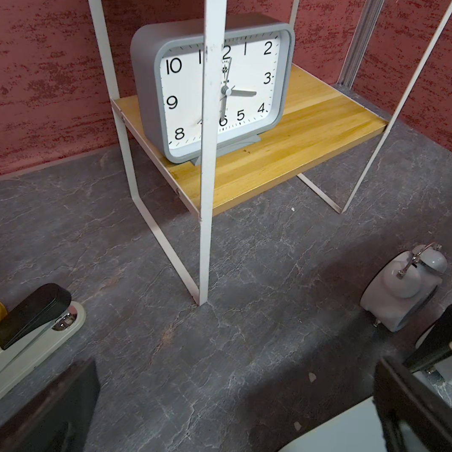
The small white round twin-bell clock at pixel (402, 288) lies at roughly 30 centimeters from the camera.
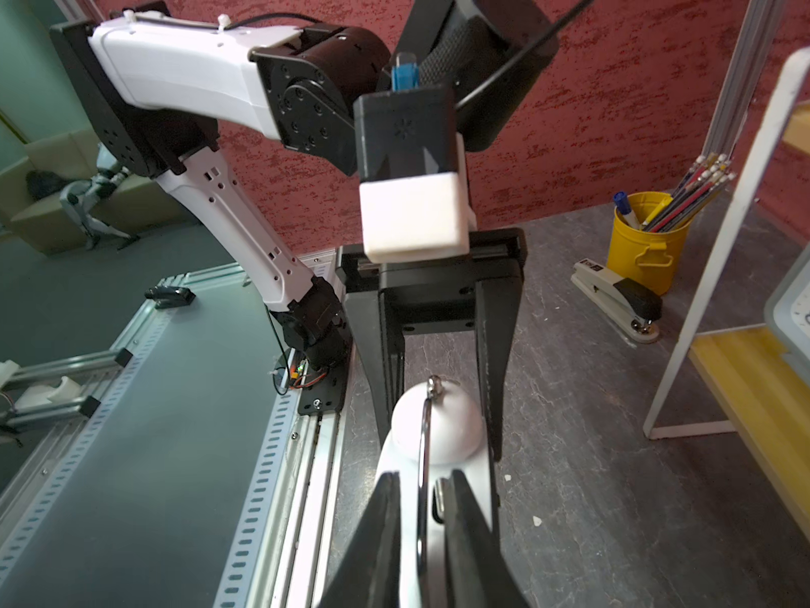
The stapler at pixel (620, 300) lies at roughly 48 centimeters from the camera.
